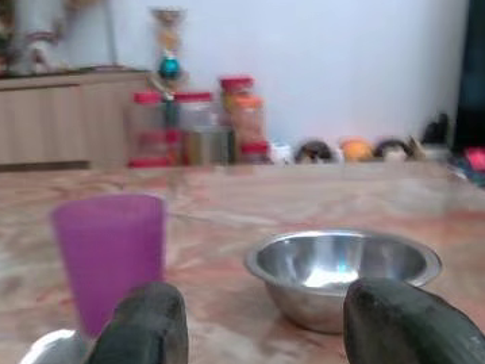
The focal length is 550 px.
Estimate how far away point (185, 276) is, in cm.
46.6
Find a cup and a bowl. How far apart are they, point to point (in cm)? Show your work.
Cup: pixel (84, 230), depth ≈ 33.1 cm
Bowl: pixel (307, 268), depth ≈ 40.5 cm
Offset across the image ≈ 15.1 cm
Depth offset = 40.5 − 33.1 = 7.4 cm
Total distance = √(offset across the image² + depth offset²) = √(15.1² + 7.4²) = 16.8 cm
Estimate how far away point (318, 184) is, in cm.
79.6
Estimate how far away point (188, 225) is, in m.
0.623
